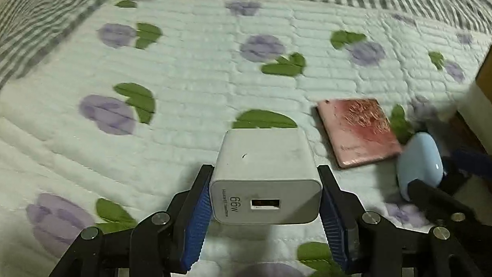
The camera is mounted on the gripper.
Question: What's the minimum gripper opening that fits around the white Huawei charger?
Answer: From the image, the width of the white Huawei charger is estimated at 4.4 cm.

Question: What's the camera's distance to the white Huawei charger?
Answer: The z-distance from the camera to the white Huawei charger is 9.8 cm.

